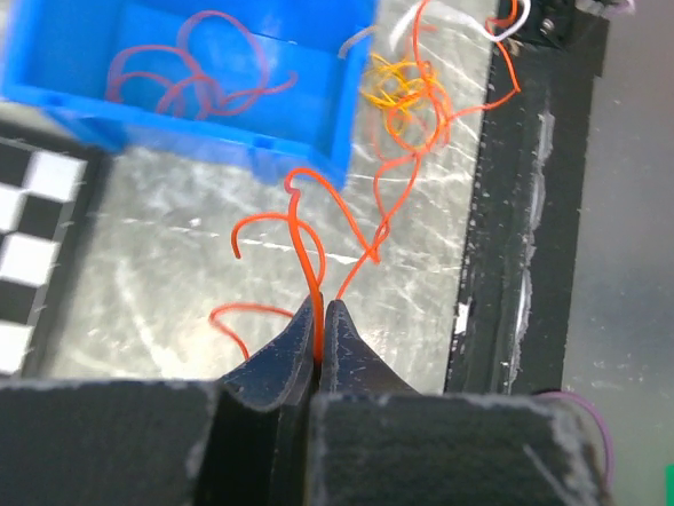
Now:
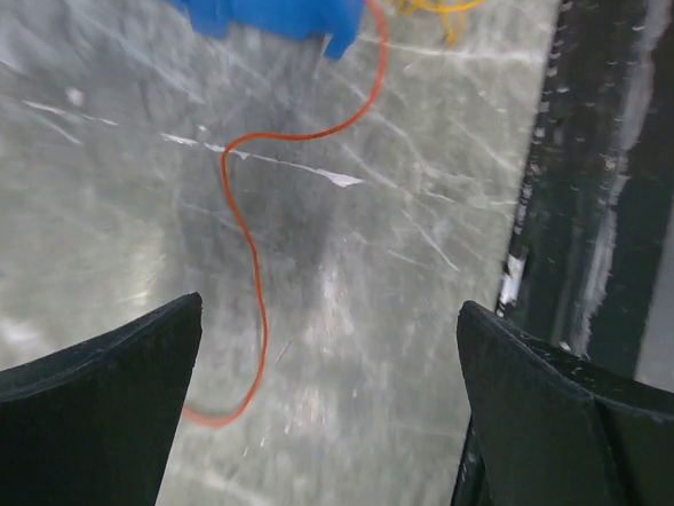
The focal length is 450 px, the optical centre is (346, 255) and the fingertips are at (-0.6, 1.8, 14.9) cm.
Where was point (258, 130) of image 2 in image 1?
[294, 233]
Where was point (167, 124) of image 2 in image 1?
[244, 233]
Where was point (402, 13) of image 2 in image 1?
[378, 159]
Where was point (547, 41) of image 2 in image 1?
[473, 166]
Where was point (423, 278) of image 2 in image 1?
[401, 319]
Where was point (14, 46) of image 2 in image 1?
[165, 198]
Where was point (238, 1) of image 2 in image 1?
[283, 164]
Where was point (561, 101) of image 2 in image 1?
[485, 202]
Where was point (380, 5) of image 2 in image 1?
[364, 156]
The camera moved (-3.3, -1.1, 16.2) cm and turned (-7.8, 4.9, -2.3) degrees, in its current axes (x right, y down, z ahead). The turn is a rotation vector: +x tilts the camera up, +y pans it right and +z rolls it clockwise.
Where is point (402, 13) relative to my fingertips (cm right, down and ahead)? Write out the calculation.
In image 1: (378, 159)
Lens distortion: small
With the camera's turn undone = (378, 159) rotated by (7.8, -4.9, 2.3) degrees = (345, 94)
Shift in y = 94 - 13 = 81 px
Pixels from centre = 94 - 255 = -161 px
Depth = (focal length * move down - pixels from centre * move ahead) / shift = (450 * (-1.1) - (-161) * 16.2) / 81 = (-495 - (-2608.2)) / 81 = 2113.2 / 81 = 26.1 cm
Right of the camera: about 3.3 cm
Down from the camera: about -14.2 cm
Offset = (right, down, depth) - fingertips = (3.3, -14.2, 26.1) - (-0.6, 1.8, 14.9) = (3.9, -16.0, 11.2) cm
Between the fingers? no
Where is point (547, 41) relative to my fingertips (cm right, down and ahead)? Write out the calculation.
In image 1: (473, 166)
Lens distortion: small
With the camera's turn undone = (473, 166) rotated by (7.8, -4.9, 2.3) degrees = (441, 107)
Shift in x = 441 - 547 = -106 px
Pixels from centre = 441 - 346 = 95 px
Depth = (focal length * move right - pixels from centre * move ahead) / shift = (450 * (-3.3) - 95 * 16.2) / (-106) = (-1485 - 1539) / (-106) = -3024 / (-106) = 28.5 cm
Right of the camera: about 12.9 cm
Down from the camera: about -13.8 cm
Offset = (right, down, depth) - fingertips = (12.9, -13.8, 28.5) - (-0.6, 1.8, 14.9) = (13.5, -15.6, 13.6) cm
Between the fingers? no
